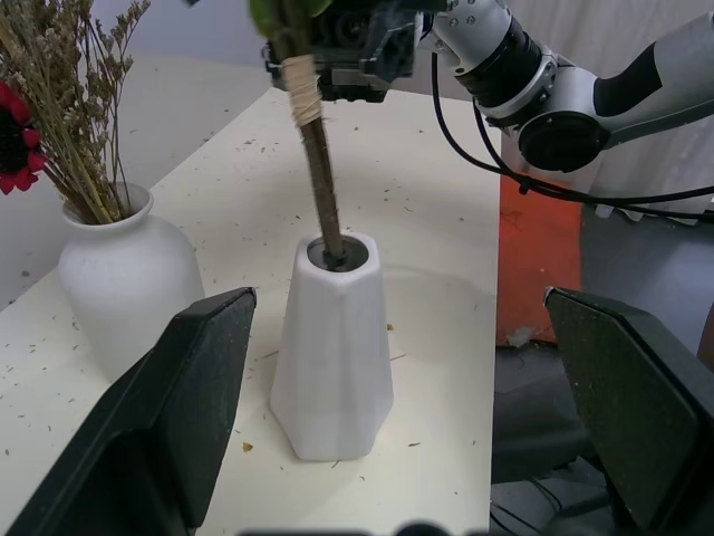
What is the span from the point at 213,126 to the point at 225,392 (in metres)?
0.58

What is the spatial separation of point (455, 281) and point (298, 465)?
0.21 metres

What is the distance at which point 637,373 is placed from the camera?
7.1cm

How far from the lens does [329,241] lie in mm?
190

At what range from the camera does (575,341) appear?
91mm

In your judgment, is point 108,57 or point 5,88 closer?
point 5,88

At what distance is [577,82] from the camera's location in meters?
0.33

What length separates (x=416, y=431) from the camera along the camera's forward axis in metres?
0.28

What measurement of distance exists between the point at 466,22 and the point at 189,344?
0.977 ft

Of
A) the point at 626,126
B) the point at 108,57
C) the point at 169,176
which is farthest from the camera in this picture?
the point at 169,176

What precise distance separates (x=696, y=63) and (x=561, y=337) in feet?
0.97

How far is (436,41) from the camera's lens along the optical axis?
1.007ft

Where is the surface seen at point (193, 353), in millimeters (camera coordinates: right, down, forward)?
(-26, 13, 70)

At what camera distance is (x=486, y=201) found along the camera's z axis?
504mm

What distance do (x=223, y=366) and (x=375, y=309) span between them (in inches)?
4.98

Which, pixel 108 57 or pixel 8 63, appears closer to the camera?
pixel 8 63

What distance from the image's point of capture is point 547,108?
0.33 m

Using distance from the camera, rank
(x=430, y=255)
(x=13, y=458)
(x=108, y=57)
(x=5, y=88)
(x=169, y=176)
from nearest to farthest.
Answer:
1. (x=5, y=88)
2. (x=108, y=57)
3. (x=13, y=458)
4. (x=430, y=255)
5. (x=169, y=176)

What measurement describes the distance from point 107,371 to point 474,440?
23.6cm

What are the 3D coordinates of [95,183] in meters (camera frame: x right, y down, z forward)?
(-0.132, -0.044, 0.218)

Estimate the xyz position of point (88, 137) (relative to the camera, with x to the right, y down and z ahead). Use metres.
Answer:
(-0.129, -0.064, 0.206)

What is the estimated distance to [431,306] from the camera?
37.0 centimetres

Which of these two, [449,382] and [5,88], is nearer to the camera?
[5,88]
